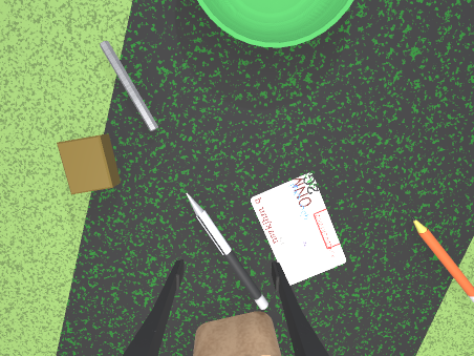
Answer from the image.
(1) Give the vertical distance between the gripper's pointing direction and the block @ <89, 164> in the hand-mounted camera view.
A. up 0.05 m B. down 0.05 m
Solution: A.
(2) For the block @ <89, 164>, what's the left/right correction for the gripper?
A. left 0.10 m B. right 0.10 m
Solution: A.
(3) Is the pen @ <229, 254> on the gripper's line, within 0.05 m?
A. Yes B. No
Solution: A.
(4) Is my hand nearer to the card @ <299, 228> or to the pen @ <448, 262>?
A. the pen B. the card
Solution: B.
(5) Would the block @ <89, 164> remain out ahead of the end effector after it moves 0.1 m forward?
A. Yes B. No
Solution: B.
